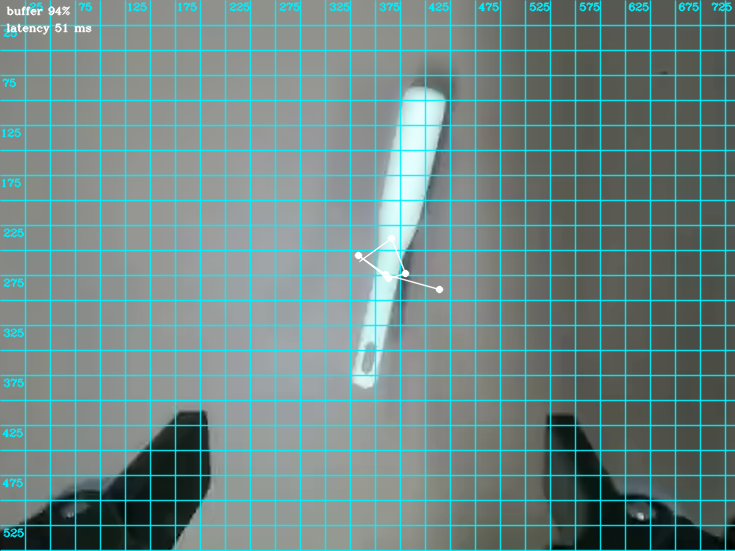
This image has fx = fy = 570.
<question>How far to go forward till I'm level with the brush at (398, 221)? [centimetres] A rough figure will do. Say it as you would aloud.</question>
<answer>thirty-eight centimetres</answer>
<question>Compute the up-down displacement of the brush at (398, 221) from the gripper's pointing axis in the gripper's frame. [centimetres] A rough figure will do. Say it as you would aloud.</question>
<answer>two centimetres up</answer>
